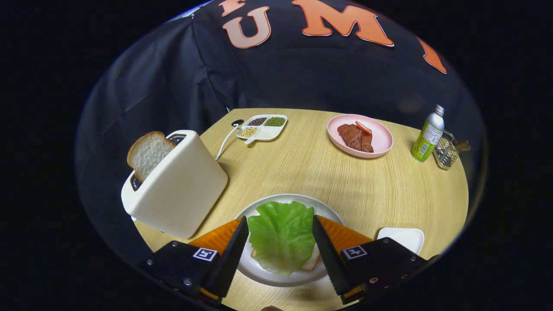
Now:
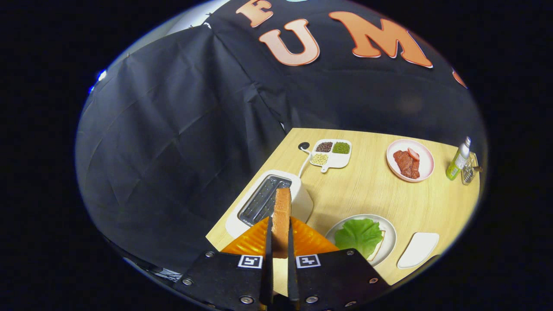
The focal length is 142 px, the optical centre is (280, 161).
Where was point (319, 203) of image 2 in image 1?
[236, 180]
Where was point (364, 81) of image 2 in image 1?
[312, 58]
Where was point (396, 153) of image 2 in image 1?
[341, 126]
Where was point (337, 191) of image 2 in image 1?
[260, 166]
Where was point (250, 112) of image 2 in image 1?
[196, 95]
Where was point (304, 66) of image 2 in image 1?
[254, 48]
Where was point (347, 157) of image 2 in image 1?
[279, 130]
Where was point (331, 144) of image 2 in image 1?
[265, 119]
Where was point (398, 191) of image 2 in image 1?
[345, 168]
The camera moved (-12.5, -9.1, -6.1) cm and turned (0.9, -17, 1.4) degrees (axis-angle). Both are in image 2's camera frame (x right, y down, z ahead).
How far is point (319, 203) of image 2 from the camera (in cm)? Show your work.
In image 1: (236, 180)
Lens distortion: too large to triangulate
Depth ≈ 41.4 cm
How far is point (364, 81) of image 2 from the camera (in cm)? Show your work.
In image 1: (312, 58)
Lens distortion: too large to triangulate
Depth ≈ 44.7 cm
